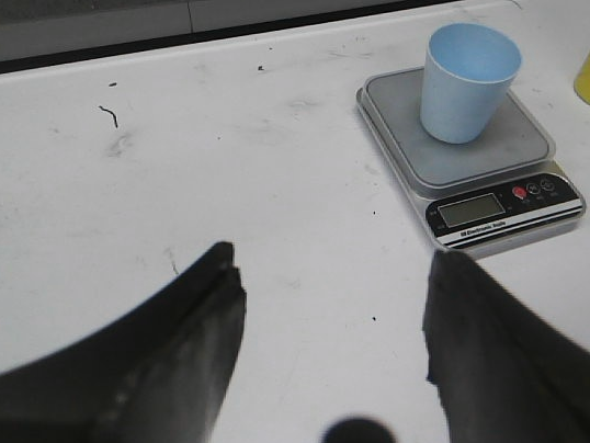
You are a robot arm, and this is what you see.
Q: Which way should the camera pan to bring the cup to the centre of the view, right or left? Format: JSON
A: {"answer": "right"}
Q: Would rotating the camera to the left push the scale at pixel 492,194 further from the centre of view? Format: JSON
A: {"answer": "yes"}
